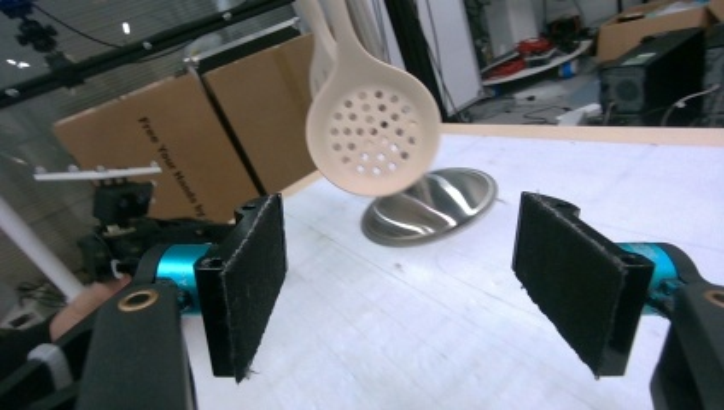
Operator: For pixel (x=122, y=86) and pixel (x=371, y=344), which is farther from the camera?
Robot: Pixel (x=122, y=86).
Operator: Work out how far pixel (x=373, y=371) is from the camera's viewpoint. No need to be exact. Don't use digits.
Robot: Twenty-four centimetres.
Operator: Looking at this photo, is pixel (x=62, y=77) or pixel (x=547, y=383) farther from where the picture was taken?
Robot: Pixel (x=62, y=77).
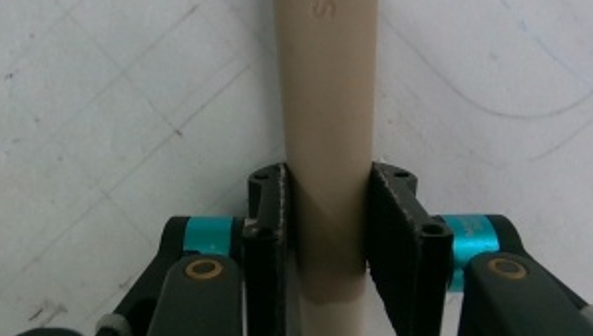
Operator: Work out how far pixel (x=375, y=144) is from the camera's viewpoint. No need to be exact. Don't use digits.
Robot: Eleven centimetres.
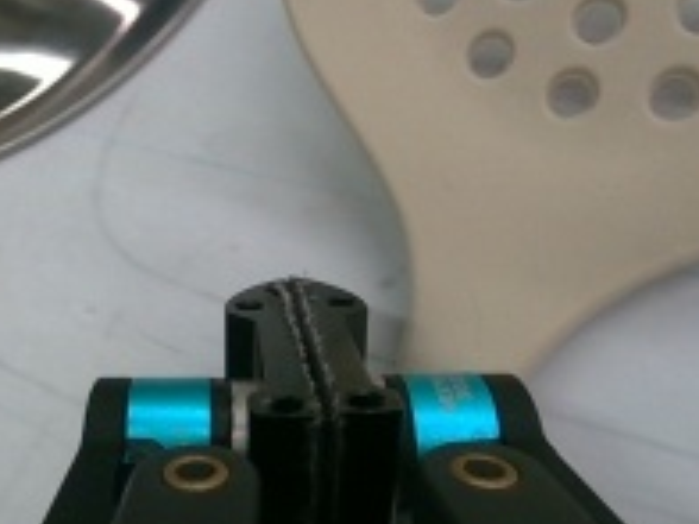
Operator: Work out how far pixel (x=483, y=429) is from the camera's viewpoint. No need to be exact. Don't use digits.
Robot: Eight centimetres.
